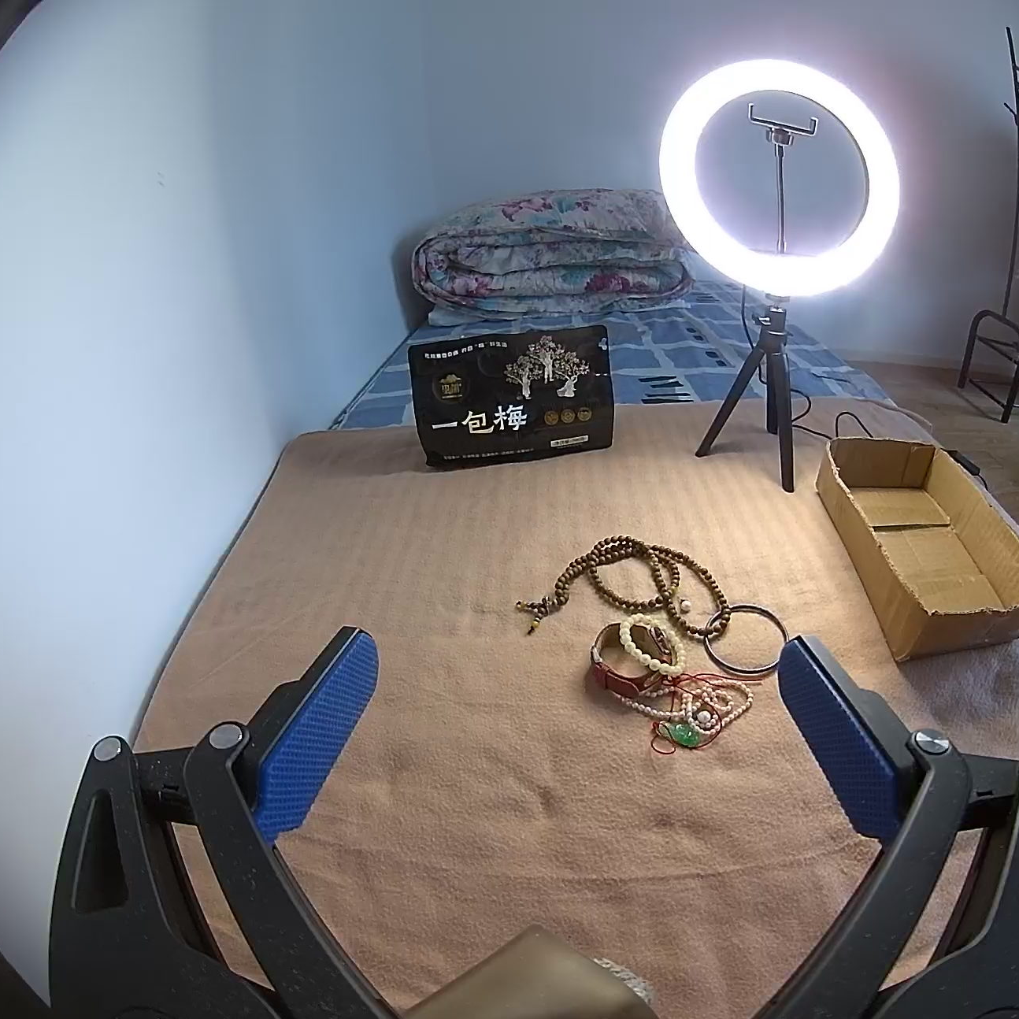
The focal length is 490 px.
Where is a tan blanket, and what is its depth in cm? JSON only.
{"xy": [493, 798], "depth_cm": 26.7}
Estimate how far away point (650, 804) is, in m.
0.258
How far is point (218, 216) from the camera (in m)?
0.410
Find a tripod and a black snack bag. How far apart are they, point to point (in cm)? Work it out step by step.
Tripod: at (782, 133), depth ≈ 34.4 cm
Black snack bag: at (537, 392), depth ≈ 56.6 cm
Gap in the image plane ≈ 34.0 cm
Depth gap = 56.6 − 34.4 = 22.2 cm
Distance = √(gap in the image plane² + depth gap²) = √(34.0² + 22.2²) = 40.6 cm
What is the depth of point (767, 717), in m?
0.299
